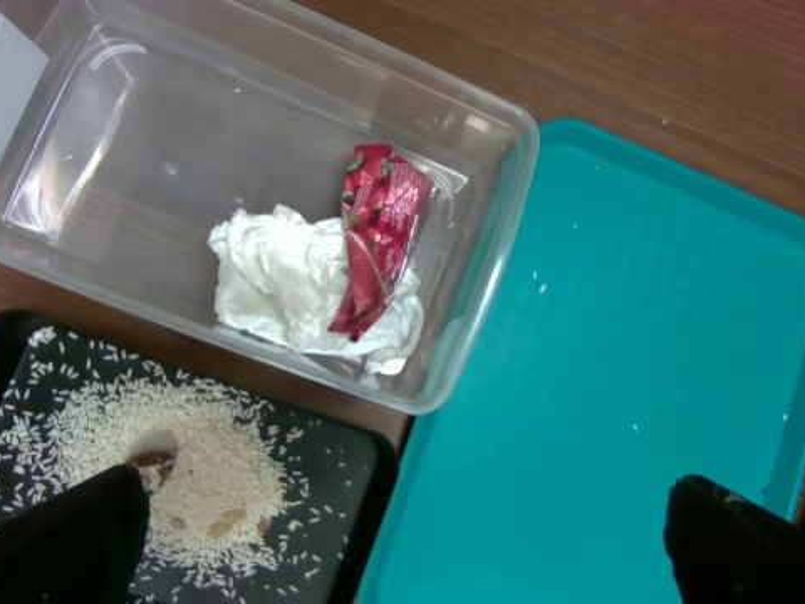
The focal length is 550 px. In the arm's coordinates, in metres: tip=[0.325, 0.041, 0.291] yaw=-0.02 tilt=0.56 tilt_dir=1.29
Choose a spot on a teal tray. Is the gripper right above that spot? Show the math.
Teal tray: at (648, 374)
Going straight down, the gripper lands at: (345, 392)
Offset right in the image ≈ 0.235 m
Offset up in the image ≈ 0.007 m
Image right, in the arm's axes = (cos(yaw), sin(yaw)) = (cos(-0.02), sin(-0.02)) = (1.000, -0.020)
Image up, in the arm's axes = (-sin(yaw), cos(yaw)) = (0.020, 1.000)
Move = offset right * image right + offset up * image up = 0.235 * (1.000, -0.020) + 0.007 * (0.020, 1.000) = (0.235, 0.002) m
New position = tip + move = (0.325, 0.041) + (0.235, 0.002) = (0.560, 0.043) m
Length of the move = sqrt(0.235^2 + 0.002^2) = 0.235 m
Lined up (within 0.02 m)? 0.235 >= 0.02, so no
